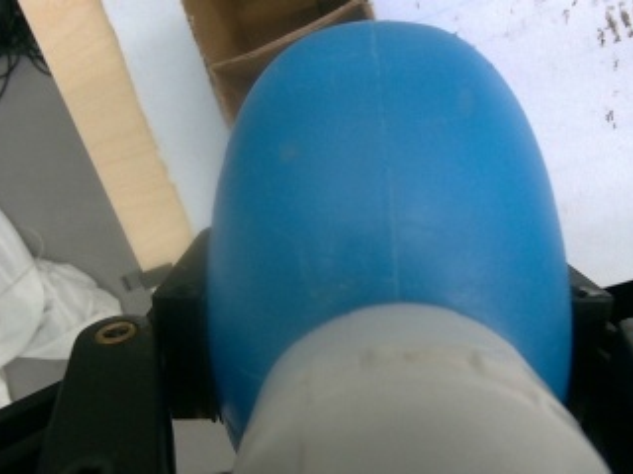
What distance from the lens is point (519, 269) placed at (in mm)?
67

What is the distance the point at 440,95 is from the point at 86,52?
0.466 meters

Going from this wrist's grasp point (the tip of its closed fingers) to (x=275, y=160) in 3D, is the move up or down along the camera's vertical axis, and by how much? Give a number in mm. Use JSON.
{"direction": "up", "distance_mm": 20}

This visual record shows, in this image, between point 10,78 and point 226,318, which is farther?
point 10,78

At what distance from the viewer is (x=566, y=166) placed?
0.397 metres

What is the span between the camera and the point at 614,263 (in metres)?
0.416

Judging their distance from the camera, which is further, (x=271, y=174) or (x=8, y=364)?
(x=8, y=364)

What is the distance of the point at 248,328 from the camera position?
0.070 metres

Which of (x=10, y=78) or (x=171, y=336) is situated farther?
(x=10, y=78)

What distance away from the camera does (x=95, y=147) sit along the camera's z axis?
45.4cm

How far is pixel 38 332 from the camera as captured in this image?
1231 mm

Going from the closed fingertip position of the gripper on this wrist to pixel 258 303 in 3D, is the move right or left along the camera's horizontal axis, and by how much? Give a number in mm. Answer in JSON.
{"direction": "left", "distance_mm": 20}

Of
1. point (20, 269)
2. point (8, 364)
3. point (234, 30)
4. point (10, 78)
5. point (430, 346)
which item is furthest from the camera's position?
point (8, 364)

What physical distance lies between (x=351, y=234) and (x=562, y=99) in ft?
1.320

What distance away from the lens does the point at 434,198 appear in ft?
0.215

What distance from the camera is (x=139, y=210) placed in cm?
46.7

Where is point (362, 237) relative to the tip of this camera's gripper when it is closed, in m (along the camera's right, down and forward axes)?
(-0.003, -0.007, -0.048)

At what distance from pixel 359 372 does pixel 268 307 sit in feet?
0.068

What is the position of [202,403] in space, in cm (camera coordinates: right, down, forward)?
(-2.2, 3.2, 8.2)

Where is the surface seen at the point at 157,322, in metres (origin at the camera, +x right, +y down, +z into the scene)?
(-0.029, 0.016, 0.078)

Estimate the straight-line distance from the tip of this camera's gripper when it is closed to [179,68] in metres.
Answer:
0.372

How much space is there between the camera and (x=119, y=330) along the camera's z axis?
0.075 meters

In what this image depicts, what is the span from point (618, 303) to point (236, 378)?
66.9 cm

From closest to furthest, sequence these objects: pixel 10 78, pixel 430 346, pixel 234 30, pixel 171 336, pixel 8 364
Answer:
pixel 430 346
pixel 171 336
pixel 234 30
pixel 10 78
pixel 8 364

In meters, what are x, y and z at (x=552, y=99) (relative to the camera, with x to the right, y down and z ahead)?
(0.213, -0.124, 0.383)

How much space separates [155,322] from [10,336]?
1445mm

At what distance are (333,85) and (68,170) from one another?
1261 mm
